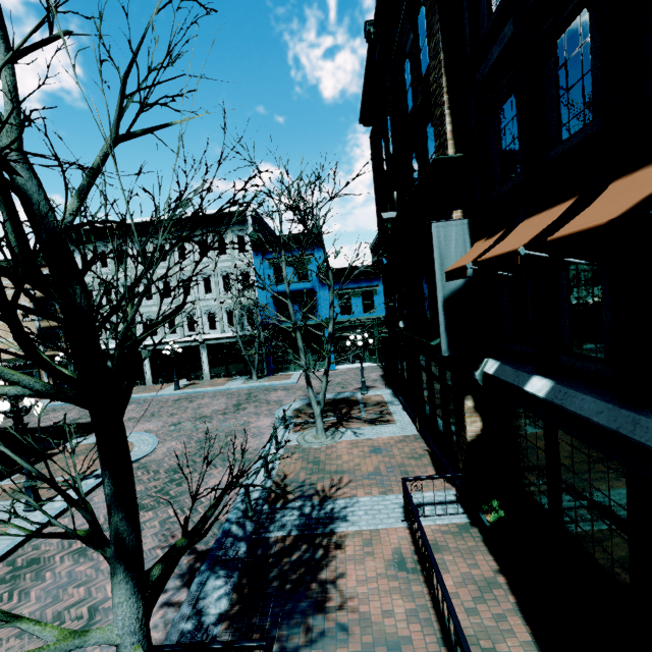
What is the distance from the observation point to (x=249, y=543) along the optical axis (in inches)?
294

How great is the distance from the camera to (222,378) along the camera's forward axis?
27391mm

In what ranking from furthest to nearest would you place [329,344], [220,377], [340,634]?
[220,377]
[329,344]
[340,634]

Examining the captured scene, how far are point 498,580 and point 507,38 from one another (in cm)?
938

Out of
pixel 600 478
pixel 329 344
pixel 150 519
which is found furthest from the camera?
pixel 329 344

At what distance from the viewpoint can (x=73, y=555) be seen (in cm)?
786

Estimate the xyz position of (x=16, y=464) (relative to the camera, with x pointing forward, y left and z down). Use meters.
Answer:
(13.58, 12.88, 5.75)

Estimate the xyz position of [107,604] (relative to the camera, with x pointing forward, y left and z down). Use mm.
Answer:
(6375, 4273, 5449)

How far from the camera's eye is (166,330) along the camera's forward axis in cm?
2728

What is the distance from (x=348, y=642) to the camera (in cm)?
509

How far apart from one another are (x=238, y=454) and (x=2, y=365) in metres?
29.5

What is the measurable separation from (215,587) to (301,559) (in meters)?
1.71

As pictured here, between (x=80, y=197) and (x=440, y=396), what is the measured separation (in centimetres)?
999

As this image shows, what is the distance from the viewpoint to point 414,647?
492 centimetres

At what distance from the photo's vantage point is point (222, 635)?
17.8 ft

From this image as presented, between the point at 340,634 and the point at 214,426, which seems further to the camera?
the point at 214,426

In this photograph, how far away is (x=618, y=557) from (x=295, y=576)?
209 inches

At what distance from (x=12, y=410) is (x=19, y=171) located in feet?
33.4

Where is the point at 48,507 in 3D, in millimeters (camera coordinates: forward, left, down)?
(9859, 8396, 5500)

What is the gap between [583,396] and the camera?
4242 millimetres

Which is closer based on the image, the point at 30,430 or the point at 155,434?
the point at 155,434

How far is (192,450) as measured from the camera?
43.9 ft

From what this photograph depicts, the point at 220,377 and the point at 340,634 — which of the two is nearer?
the point at 340,634
